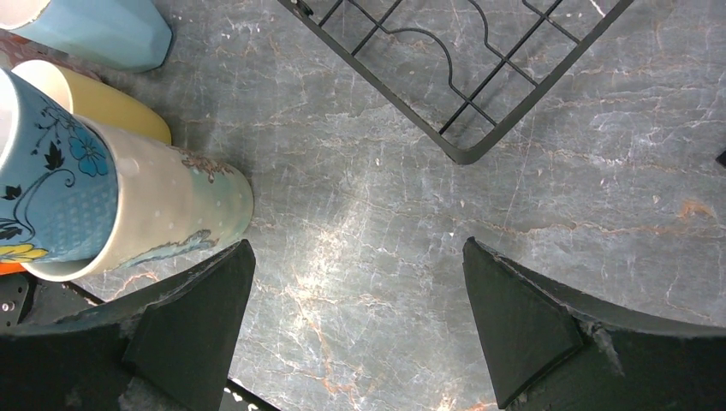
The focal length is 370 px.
Is the target, the beige cup at pixel (185,194), left or right of where the fingers are?

left

fingers to the blue cup at pixel (59,184) how far
A rough figure will do.

5 inches

Robot, how far forward along the approach axis is the beige cup at pixel (185,194) from your fingertips? A rough figure will do.

3 inches

